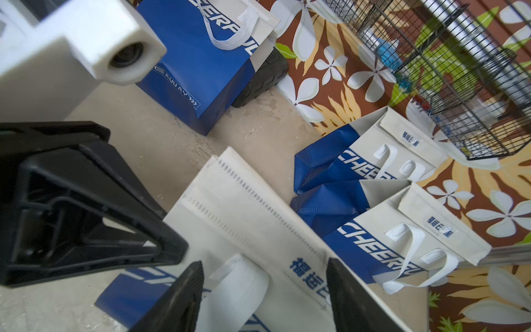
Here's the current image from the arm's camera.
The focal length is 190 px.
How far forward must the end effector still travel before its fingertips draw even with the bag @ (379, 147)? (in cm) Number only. 26.5
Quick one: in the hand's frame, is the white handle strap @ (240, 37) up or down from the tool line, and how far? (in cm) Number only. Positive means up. 13.0
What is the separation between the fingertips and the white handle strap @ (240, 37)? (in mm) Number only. 356
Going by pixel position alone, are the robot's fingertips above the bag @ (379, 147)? no
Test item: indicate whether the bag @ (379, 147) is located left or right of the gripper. right
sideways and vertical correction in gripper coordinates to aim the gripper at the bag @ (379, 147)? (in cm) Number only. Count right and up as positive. [21.2, -3.9]
